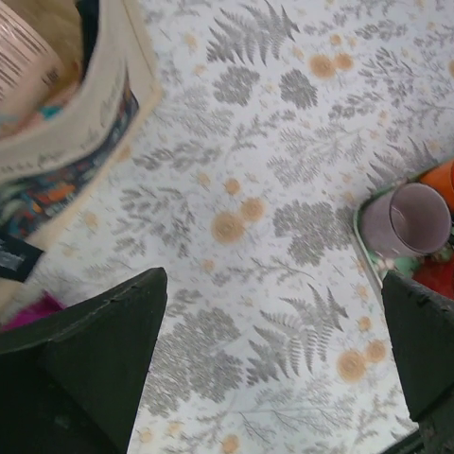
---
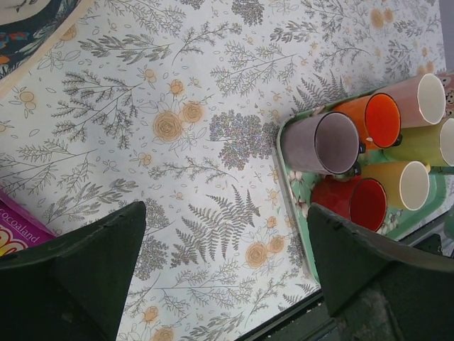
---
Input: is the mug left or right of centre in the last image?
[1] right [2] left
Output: 1
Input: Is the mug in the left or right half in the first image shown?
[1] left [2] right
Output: 2
